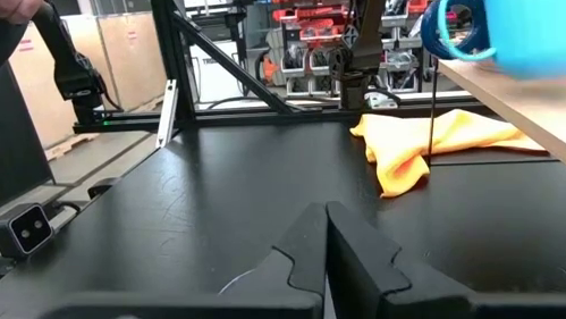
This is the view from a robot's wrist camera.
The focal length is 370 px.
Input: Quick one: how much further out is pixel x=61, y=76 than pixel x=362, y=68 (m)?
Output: 0.106 m
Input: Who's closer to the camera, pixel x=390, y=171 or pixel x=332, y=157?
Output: pixel x=390, y=171
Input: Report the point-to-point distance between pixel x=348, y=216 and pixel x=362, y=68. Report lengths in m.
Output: 0.637 m
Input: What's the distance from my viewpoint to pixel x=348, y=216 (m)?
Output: 0.091 m
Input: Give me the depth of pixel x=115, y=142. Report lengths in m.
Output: 3.382 m
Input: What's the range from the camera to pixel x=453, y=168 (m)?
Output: 0.501 m
